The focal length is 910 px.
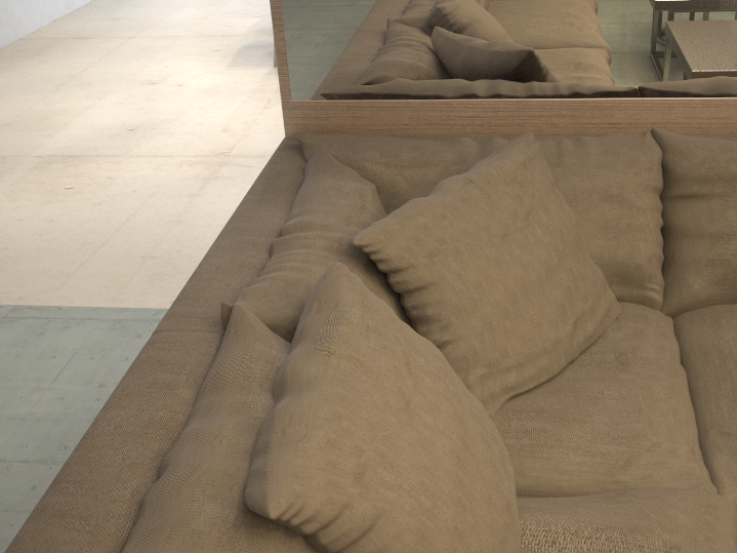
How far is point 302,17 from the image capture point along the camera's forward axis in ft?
6.24

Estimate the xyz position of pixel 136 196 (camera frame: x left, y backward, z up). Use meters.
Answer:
(0.84, -3.32, 0.29)

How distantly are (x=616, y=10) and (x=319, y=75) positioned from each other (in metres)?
0.64

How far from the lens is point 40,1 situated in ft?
19.0

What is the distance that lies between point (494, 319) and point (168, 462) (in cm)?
61

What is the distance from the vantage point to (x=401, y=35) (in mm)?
1886

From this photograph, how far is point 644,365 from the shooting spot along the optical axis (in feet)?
5.05

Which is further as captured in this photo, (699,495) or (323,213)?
(323,213)

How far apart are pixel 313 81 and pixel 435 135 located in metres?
0.30

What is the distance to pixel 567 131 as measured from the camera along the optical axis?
193 centimetres

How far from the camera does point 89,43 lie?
5.35 meters

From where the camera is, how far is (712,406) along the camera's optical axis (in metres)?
1.45

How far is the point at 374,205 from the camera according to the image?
1.62m

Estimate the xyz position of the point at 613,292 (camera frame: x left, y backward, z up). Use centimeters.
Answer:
(-46, -171, -3)

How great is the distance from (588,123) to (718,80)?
0.90ft

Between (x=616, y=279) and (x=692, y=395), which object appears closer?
(x=692, y=395)

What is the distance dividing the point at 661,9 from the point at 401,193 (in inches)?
25.5

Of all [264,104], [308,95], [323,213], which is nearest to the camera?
[323,213]

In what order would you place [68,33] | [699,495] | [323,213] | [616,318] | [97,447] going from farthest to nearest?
[68,33], [616,318], [323,213], [699,495], [97,447]

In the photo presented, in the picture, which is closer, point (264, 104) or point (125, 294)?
point (125, 294)

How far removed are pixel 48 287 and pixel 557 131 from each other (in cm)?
163

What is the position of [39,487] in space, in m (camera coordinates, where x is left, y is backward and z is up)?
(0.70, -1.99, -0.45)

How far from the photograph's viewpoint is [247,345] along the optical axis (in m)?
1.21
